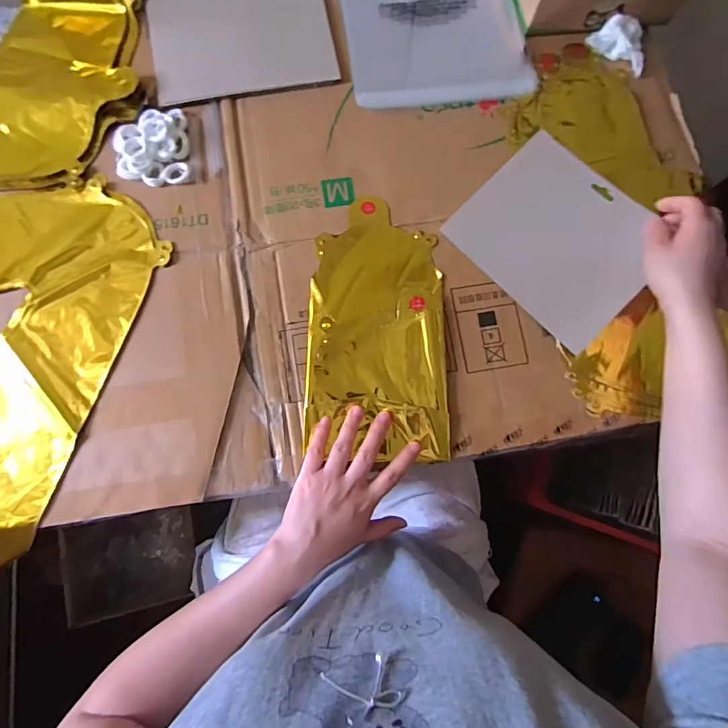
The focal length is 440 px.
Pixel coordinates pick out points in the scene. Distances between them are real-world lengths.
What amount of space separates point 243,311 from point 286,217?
11.0 cm

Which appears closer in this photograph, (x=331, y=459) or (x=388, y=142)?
(x=331, y=459)

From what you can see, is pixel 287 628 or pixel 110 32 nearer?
pixel 287 628

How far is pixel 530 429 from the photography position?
444mm

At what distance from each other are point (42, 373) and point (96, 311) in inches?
2.99

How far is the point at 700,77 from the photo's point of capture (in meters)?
1.138

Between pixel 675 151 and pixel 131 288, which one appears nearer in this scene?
pixel 131 288

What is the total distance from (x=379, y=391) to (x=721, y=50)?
4.423 feet

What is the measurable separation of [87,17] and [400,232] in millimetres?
458

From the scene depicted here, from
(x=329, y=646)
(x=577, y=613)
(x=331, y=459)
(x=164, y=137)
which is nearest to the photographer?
(x=329, y=646)

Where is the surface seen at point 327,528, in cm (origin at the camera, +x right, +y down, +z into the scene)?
(-3.3, 14.8, 39.7)

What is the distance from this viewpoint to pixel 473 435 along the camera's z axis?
441 millimetres

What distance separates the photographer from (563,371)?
45.0 cm

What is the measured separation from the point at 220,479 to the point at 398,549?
18.9 centimetres

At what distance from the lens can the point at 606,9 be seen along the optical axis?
0.502 m

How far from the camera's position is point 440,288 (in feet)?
1.496

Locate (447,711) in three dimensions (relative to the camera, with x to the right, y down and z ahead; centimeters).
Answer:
(4.7, 19.3, 24.4)

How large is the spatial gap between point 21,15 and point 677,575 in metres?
0.877

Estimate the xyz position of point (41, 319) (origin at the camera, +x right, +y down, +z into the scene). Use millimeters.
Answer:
(-319, -44, 444)

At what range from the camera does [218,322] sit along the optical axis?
1.476ft

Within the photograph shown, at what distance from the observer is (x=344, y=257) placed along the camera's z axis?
45.9cm

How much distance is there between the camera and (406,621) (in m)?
0.312

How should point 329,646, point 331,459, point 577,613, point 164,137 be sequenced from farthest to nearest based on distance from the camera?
point 577,613, point 164,137, point 331,459, point 329,646
